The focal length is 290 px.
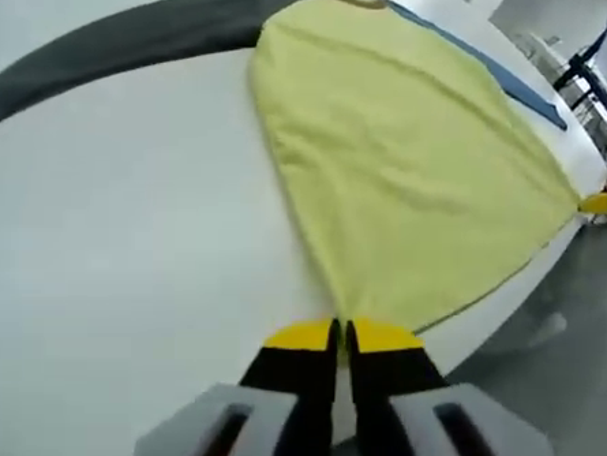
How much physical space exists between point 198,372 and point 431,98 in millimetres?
286

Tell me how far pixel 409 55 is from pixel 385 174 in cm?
19.6

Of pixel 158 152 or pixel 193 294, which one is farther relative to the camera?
pixel 158 152

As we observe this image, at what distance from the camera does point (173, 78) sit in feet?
0.569

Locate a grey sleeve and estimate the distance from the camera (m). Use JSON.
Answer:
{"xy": [123, 51], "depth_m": 0.171}

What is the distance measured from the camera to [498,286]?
17.0cm

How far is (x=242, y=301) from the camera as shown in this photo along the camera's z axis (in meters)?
0.129

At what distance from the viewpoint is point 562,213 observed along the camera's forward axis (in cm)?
23.5

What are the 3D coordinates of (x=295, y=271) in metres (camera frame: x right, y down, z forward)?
(-0.004, 0.021, 0.141)

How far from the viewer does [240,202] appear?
5.87 inches

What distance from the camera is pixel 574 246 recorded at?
22.1cm

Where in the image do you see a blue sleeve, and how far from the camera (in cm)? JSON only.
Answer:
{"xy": [491, 64], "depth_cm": 37.0}

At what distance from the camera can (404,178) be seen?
183 millimetres

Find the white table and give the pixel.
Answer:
(96, 288)

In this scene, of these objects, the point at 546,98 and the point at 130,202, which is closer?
the point at 130,202

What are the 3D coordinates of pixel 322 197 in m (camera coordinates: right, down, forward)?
(0.011, -0.017, 0.161)

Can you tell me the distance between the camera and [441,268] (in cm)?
16.2

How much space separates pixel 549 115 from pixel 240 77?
21.76 inches

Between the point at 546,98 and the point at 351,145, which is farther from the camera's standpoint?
the point at 546,98

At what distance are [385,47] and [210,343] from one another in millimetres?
314
